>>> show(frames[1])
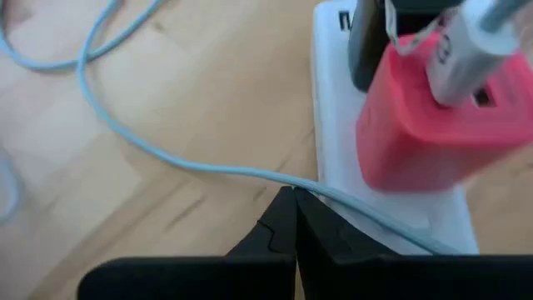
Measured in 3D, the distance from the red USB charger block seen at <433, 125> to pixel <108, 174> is 6.6 in.
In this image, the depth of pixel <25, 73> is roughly 7.7 in.
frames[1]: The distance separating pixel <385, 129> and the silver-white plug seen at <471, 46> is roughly 1.3 in.
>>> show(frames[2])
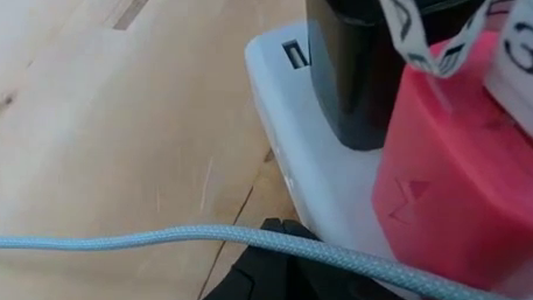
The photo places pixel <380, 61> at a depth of 3.7 in.
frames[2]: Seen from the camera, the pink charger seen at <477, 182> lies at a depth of 2.6 in.
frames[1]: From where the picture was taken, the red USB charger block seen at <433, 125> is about 3.0 in away.
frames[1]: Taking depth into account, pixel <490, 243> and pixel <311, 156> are 3.7 in apart.
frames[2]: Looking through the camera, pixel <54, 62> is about 8.1 in away.
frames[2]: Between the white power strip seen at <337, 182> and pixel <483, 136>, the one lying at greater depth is the white power strip seen at <337, 182>.
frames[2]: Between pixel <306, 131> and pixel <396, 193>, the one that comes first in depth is pixel <396, 193>.
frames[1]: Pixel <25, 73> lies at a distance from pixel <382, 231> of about 10.1 in.
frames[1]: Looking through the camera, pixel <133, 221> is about 5.9 in away.
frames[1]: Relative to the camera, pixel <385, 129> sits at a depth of 3.5 in.
